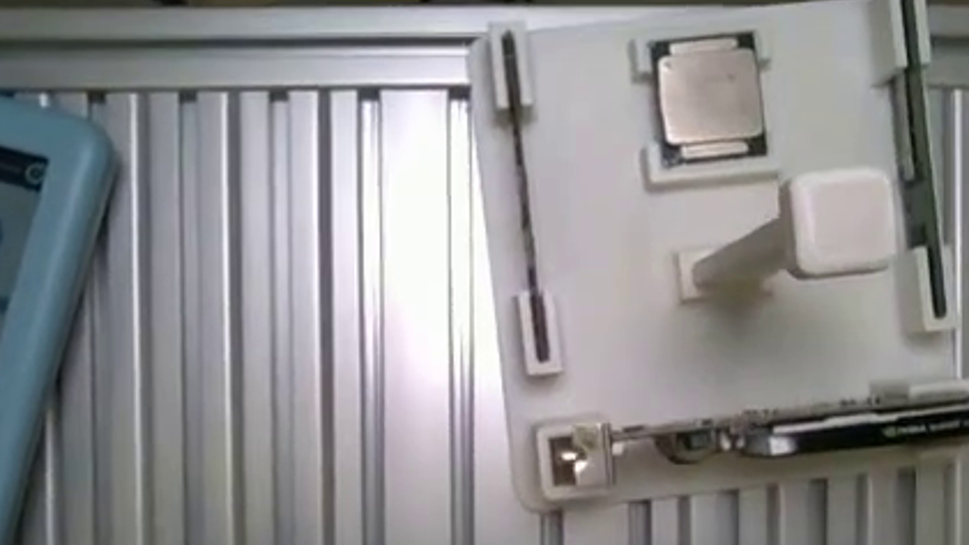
How wide does the hand have to open to take the processor chip located at column 710, row 79, in cm? Round it. Number only.
4
